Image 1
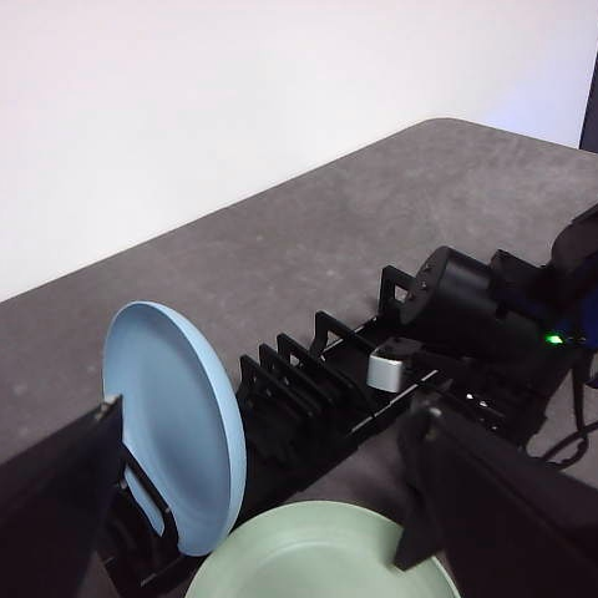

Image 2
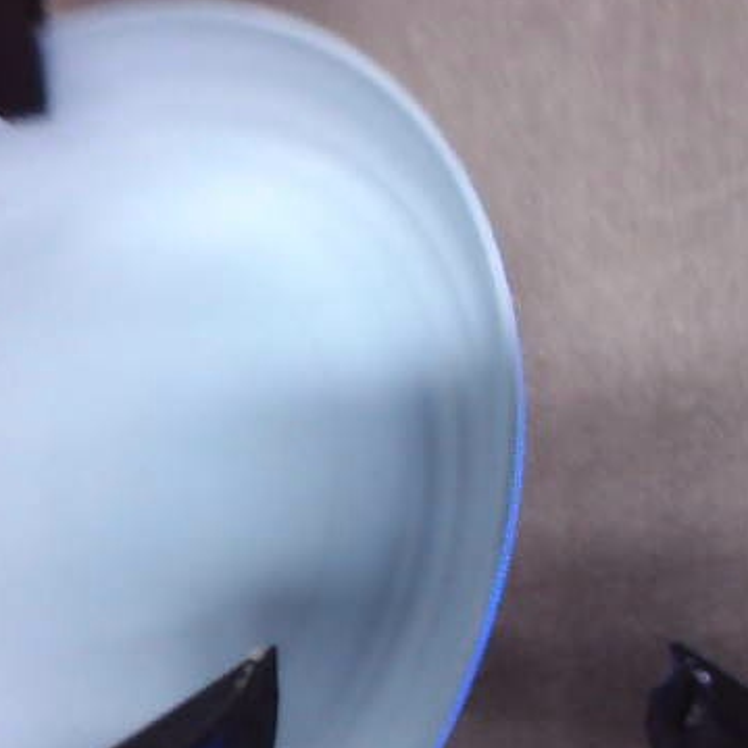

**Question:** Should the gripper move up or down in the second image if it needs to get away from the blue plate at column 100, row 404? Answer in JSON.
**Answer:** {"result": "down"}

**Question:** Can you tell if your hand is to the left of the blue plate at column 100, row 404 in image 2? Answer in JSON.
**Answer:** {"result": false}

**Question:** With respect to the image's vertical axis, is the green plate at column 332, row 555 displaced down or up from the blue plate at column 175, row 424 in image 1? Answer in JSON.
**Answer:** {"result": "down"}

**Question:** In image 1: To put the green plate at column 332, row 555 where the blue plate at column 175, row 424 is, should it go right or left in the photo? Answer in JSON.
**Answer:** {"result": "left"}

